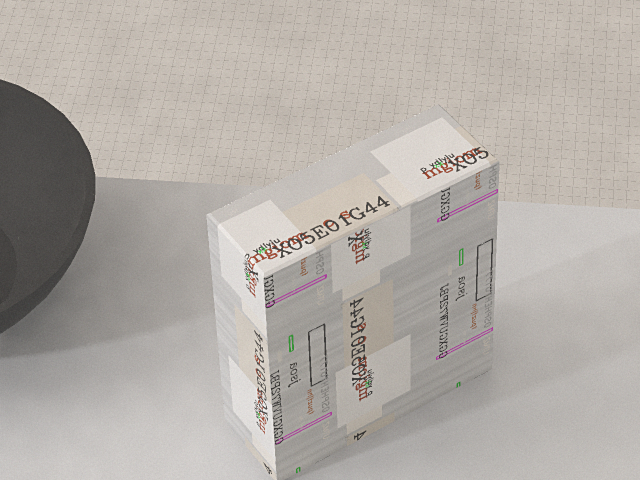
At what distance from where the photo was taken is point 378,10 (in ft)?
6.33

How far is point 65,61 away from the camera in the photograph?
1.90 metres

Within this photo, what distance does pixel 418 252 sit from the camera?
63.7 centimetres

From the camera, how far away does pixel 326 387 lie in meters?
0.65

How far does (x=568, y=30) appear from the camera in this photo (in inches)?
74.95

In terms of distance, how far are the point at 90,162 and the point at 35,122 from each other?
33 mm

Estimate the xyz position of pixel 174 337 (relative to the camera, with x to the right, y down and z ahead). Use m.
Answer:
(-0.044, 0.030, 0.708)

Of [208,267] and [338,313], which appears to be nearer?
[338,313]

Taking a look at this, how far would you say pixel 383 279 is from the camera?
0.64 m

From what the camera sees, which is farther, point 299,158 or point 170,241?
point 299,158

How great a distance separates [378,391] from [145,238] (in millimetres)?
110

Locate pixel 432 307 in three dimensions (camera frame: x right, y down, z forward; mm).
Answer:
(32, 19, 657)

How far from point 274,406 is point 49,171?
13.2 centimetres

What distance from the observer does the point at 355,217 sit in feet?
2.03

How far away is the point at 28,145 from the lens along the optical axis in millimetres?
736

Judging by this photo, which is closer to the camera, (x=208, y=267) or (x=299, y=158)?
(x=208, y=267)

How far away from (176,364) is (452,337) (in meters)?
0.09
